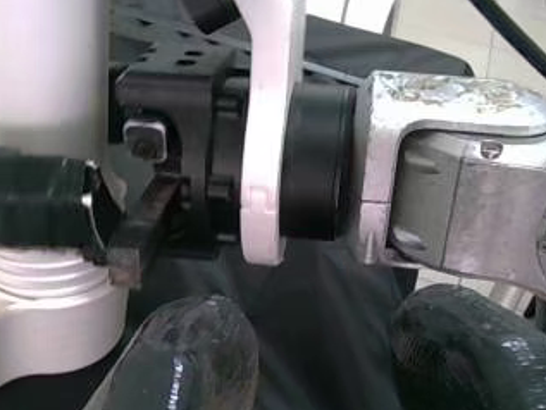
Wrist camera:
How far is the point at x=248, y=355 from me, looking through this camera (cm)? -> 10.1
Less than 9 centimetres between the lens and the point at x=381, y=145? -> No
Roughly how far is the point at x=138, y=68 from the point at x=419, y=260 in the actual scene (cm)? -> 9.7
